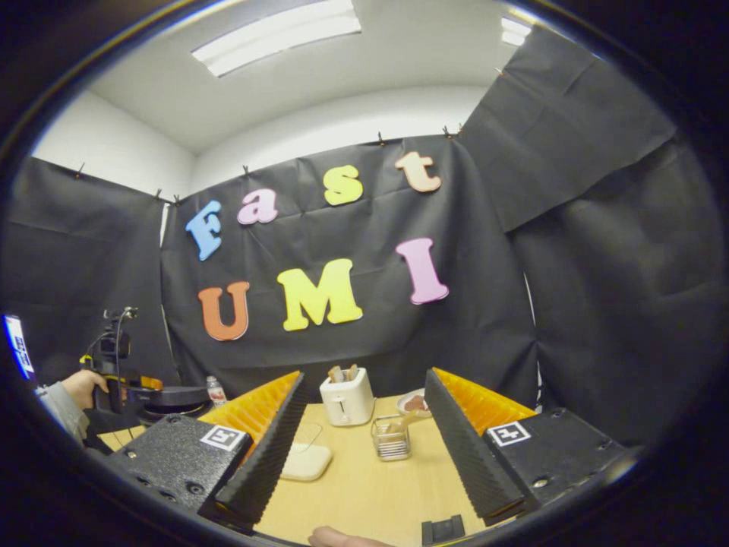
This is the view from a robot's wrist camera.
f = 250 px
Prompt: What's the depth to the spot at (x=227, y=256)? Tell me briefly.
Response: That's 118.3cm.

Prompt: How much extra distance from the camera does the spot at (x=236, y=229) have compared with the spot at (x=386, y=438)? Tell me briefly.
Response: The gap is 83.1cm.

Prompt: Of the spot at (x=554, y=207) and the spot at (x=337, y=99), which sits deeper in the scene? Tell me briefly.
Response: That would be the spot at (x=337, y=99).

Prompt: Work out how far the spot at (x=267, y=188) is from the camera's viewpoint. Tell me briefly.
Response: I'd say 128.0cm.

